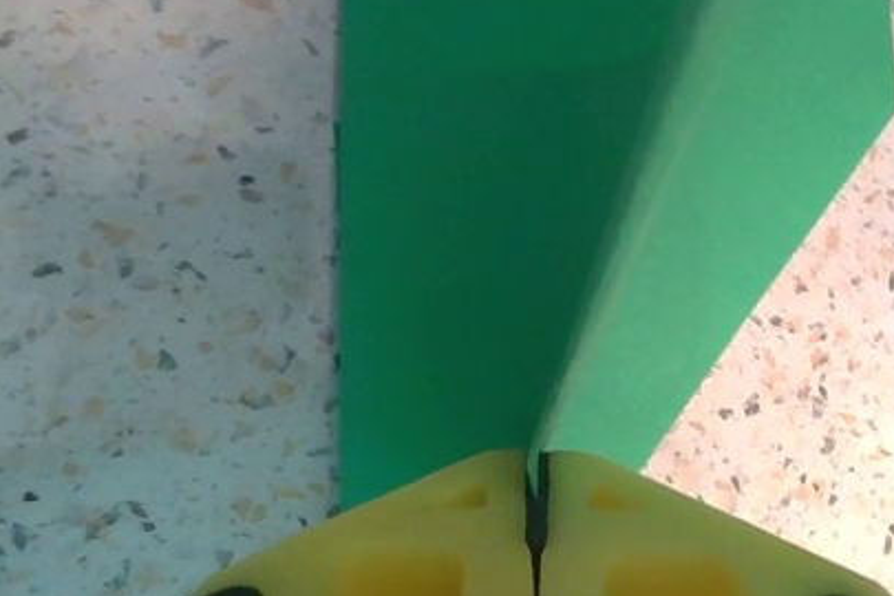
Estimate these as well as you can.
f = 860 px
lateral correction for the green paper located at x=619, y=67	right
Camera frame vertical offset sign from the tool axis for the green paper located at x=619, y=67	up
